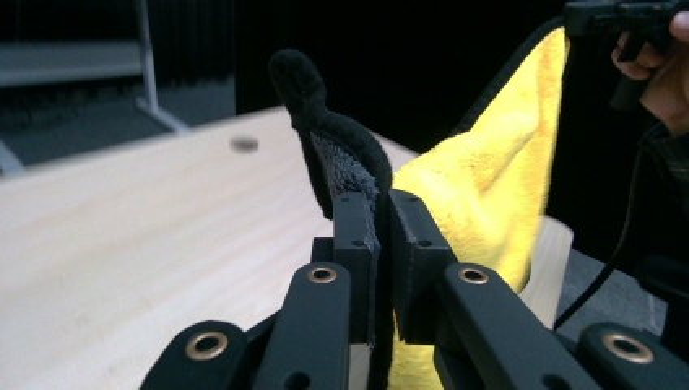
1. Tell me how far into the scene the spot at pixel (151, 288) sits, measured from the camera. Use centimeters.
32.8cm
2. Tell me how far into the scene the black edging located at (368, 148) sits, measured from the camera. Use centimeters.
10.8cm
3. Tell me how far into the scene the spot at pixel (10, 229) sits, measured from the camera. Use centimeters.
35.0cm
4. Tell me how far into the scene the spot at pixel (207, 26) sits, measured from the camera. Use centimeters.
235.2cm
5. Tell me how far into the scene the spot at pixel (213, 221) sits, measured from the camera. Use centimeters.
41.7cm
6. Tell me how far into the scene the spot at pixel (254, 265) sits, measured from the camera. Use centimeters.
37.6cm
